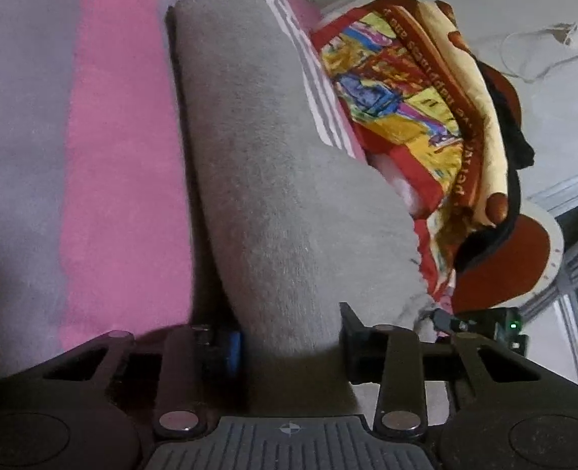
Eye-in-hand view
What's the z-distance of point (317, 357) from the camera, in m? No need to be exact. 0.11 m
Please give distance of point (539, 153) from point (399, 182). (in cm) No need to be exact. 83 cm
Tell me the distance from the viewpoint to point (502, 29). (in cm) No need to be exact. 126 cm
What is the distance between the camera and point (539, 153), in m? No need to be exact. 1.17 m
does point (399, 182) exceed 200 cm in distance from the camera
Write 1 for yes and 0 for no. 0
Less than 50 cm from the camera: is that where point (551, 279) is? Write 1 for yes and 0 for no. 0
